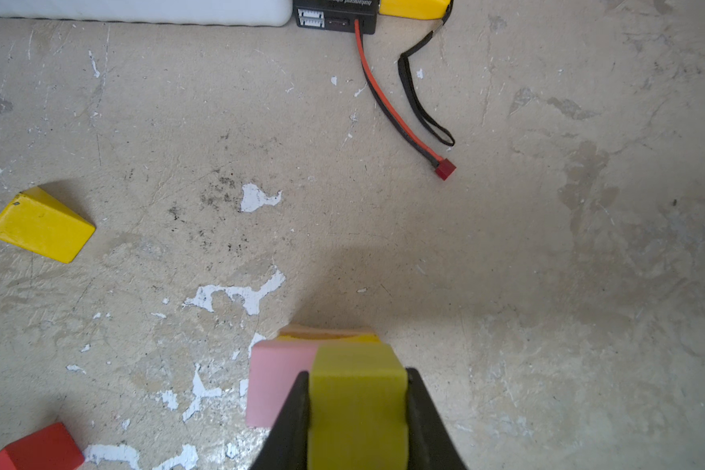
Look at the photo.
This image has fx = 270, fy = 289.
Query: To get the yellow block at (37,223) sliding toward the pink block at (279,359), which side of it do I hit, right or left, camera view?
Result: left
Query: I want a half-size crop that excludes the yellow block at (37,223). Which half do I discard, left or right?
Result: left
Query: With a gradient filter shading the upper part of the frame, which of the pink block at (279,359) or the yellow block at (37,223) receives heavier shading?
Result: the yellow block
Query: If the camera moved only as far as the pink block at (279,359) is away, would it still fall short of the yellow block at (37,223)?
Result: yes
Query: In a camera frame with z pointing forward, is the z-offset from the yellow block at (37,223) to the pink block at (279,359) negative or positive?
Result: negative
Query: Reading the picture as a north-up map, is the yellow block at (37,223) further north than the pink block at (279,359)?
Result: yes
